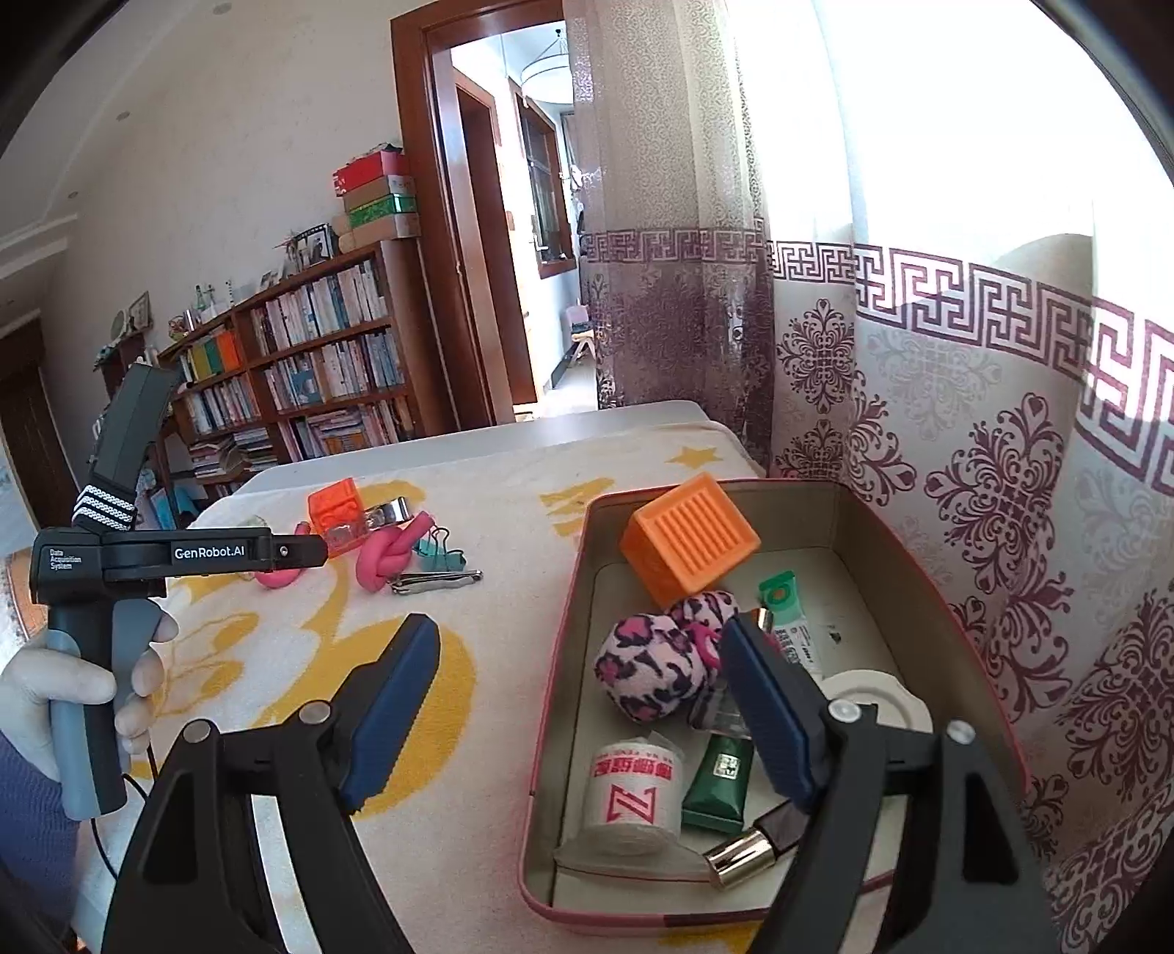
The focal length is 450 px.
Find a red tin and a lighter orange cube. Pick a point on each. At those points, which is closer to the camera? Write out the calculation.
Red tin: pixel (911, 599), depth ≈ 18.2 cm
Lighter orange cube: pixel (688, 547), depth ≈ 22.7 cm
Compare the depths: 18.2 < 22.7
Answer: red tin
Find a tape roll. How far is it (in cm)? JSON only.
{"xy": [635, 789], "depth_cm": 13.4}
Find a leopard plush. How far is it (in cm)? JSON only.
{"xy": [650, 672], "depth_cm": 18.1}
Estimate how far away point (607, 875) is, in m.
0.128
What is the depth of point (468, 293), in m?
1.452
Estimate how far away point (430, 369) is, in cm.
149.2
